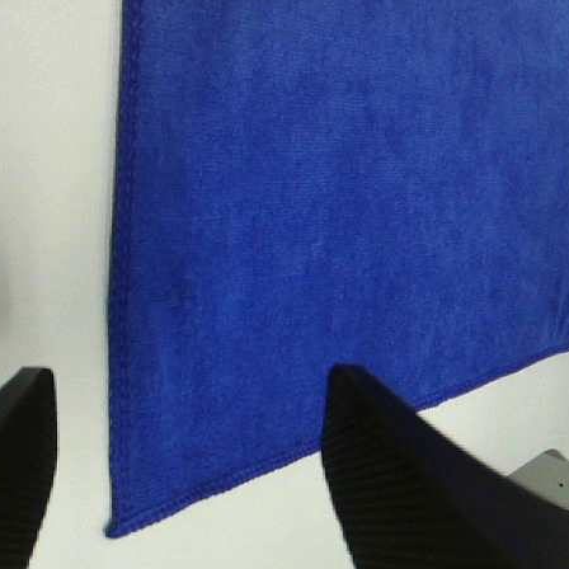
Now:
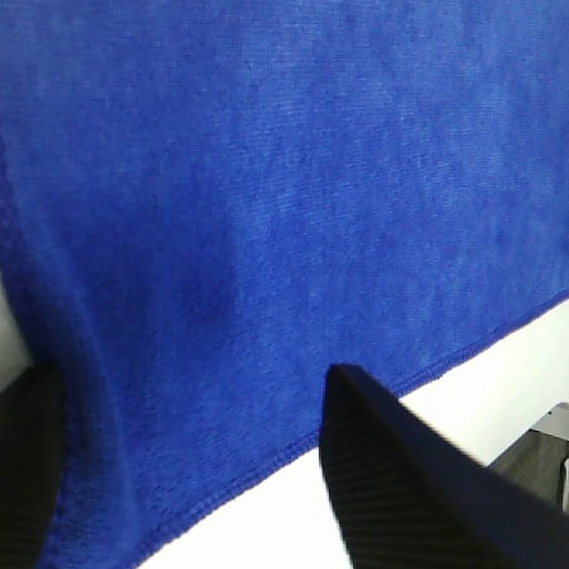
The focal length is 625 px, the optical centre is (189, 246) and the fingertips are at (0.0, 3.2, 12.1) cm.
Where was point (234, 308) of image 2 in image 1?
[275, 325]
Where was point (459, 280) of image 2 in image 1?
[455, 325]
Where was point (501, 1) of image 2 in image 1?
[494, 105]
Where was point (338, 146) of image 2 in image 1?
[358, 210]
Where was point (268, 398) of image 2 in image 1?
[297, 399]
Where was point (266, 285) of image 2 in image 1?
[299, 310]
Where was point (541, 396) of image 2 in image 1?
[531, 440]
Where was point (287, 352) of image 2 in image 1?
[313, 365]
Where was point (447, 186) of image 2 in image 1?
[446, 247]
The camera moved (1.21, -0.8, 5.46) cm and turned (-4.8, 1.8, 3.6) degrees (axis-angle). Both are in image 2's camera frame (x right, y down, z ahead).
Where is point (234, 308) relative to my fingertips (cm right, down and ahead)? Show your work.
In image 1: (275, 325)
Lens distortion: small
Without the rotation = (275, 325) rotated by (4.8, -1.8, -3.6) degrees = (258, 267)
Disparity in y = 267 - 308 = -41 px
Pixels from centre = 267 - 246 = 21 px
Depth = (focal length * move down - pixels from centre * move ahead) / disparity = (625 * (-0.8) - 21 * 5.46) / (-41) = (-500 - 114.66) / (-41) = -614.66 / (-41) = 15.0 cm
Right of the camera = (x - centre x) * depth / focal length = (234 - 189) * 15.0 / 625 = 1.1 cm
Down from the camera = (y - centre y) * depth / focal length = (308 - 246) * 15.0 / 625 = 1.5 cm
Offset = (right, down, depth) - fingertips = (1.1, 1.5, 15.0) - (0.0, 3.2, 12.1) = (1.1, -1.7, 2.9) cm
Between the fingers? no
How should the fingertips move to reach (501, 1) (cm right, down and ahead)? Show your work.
In image 1: (494, 105)
Lens distortion: small
Without the rotation = (494, 105) rotated by (4.8, -1.8, -3.6) degrees = (466, 33)
Disparity in x = 466 - 501 = -35 px
Pixels from centre = 466 - 189 = 277 px
Depth = (focal length * move right - pixels from centre * move ahead) / disparity = (625 * 1.21 - 277 * 5.46) / (-35) = (756.25 - 1512.42) / (-35) = -756.17 / (-35) = 21.6 cm
Right of the camera ≈ 10.6 cm
Down from the camera ≈ -8.3 cm
Offset = (right, down, depth) - fingertips = (10.6, -8.3, 21.6) - (0.0, 3.2, 12.1) = (10.6, -11.5, 9.5) cm
Between the fingers? no
